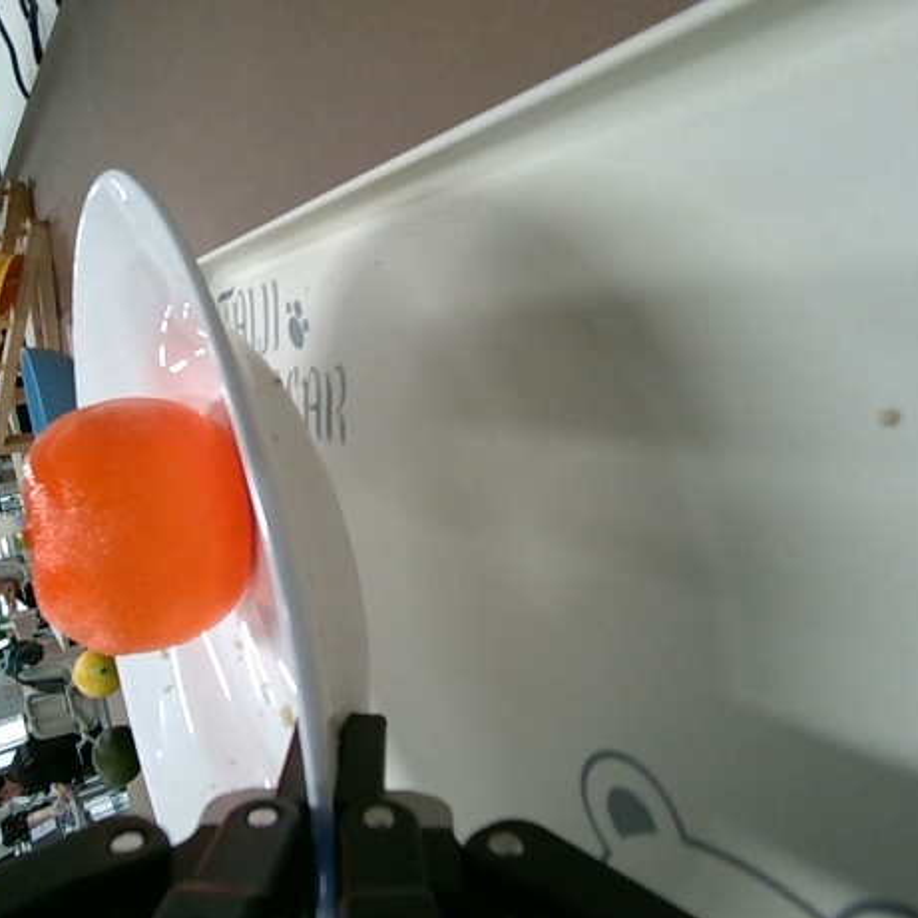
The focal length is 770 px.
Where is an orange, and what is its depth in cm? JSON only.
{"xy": [136, 492], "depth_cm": 18.5}
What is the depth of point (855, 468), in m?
0.12
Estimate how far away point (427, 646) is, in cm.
25.4
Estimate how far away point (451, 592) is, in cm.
23.3
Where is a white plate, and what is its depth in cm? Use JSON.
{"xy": [216, 701], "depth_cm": 25.1}
